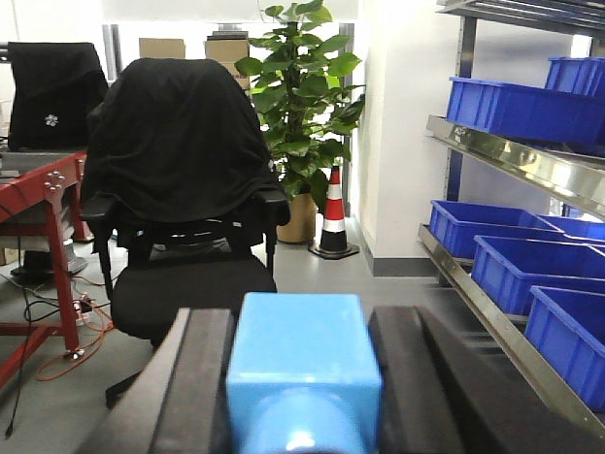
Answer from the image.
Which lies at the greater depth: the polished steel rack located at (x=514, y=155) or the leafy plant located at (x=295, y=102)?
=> The leafy plant.
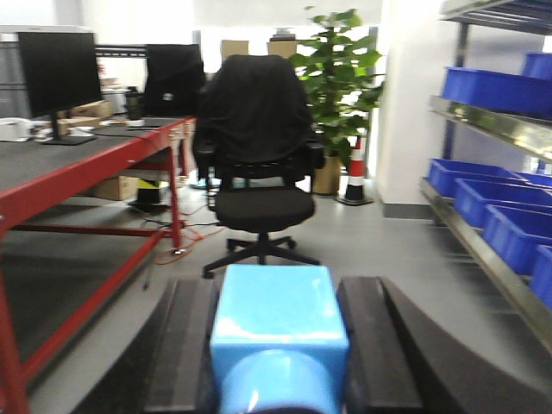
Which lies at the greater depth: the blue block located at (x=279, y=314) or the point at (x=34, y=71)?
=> The point at (x=34, y=71).
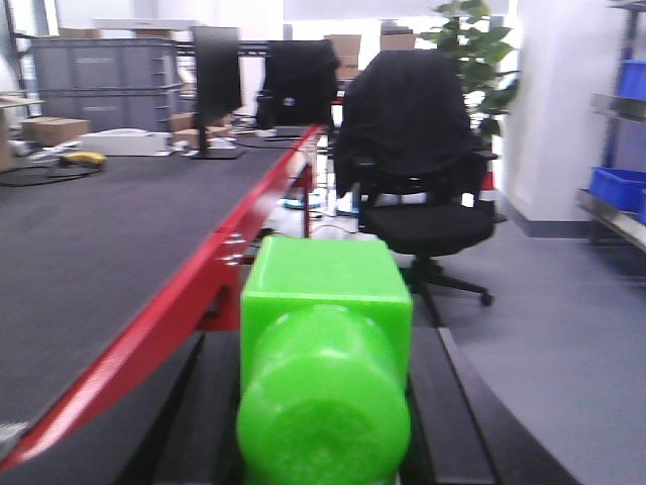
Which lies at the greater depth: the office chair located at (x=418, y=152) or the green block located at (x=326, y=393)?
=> The office chair.
